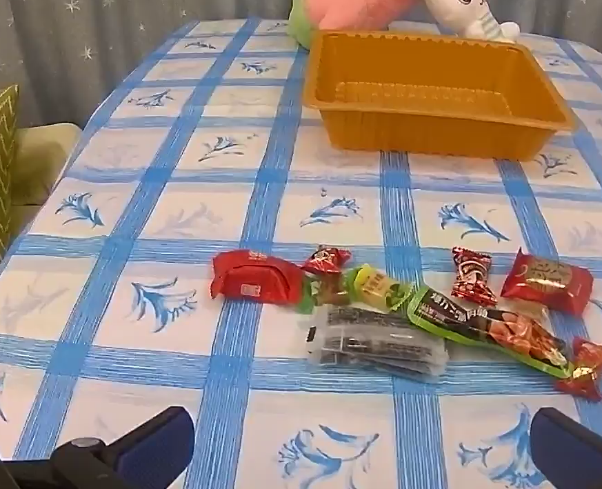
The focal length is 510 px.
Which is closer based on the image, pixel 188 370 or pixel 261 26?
pixel 188 370

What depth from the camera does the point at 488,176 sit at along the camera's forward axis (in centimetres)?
47.8

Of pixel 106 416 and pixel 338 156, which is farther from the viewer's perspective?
pixel 338 156

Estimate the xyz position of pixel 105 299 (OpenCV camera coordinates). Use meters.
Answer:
(-0.147, 0.039, 0.364)

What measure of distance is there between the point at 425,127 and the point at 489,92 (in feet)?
0.660

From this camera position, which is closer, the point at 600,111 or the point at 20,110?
the point at 600,111

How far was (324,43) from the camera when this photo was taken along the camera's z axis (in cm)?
58.2

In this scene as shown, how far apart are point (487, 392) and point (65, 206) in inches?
15.65

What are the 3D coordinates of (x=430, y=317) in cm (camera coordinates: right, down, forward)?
(7.8, 4.4, 30.2)

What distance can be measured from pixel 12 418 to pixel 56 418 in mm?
35

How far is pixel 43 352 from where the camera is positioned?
0.328 meters

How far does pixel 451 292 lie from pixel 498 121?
0.194 metres

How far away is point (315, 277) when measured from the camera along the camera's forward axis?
35.8 cm

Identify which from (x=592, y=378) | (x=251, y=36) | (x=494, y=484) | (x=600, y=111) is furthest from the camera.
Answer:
(x=251, y=36)

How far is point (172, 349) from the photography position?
0.329m

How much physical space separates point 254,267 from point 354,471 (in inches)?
6.01

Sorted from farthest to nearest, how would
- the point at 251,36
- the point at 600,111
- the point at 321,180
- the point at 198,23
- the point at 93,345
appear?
the point at 198,23
the point at 251,36
the point at 600,111
the point at 321,180
the point at 93,345

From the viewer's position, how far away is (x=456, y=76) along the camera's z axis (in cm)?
60.6

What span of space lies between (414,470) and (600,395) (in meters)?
0.137

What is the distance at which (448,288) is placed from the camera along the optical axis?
364mm

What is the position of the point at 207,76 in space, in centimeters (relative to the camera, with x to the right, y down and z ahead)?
(-13.1, -22.9, 66.9)

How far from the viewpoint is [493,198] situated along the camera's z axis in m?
0.449

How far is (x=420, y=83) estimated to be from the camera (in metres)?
0.617
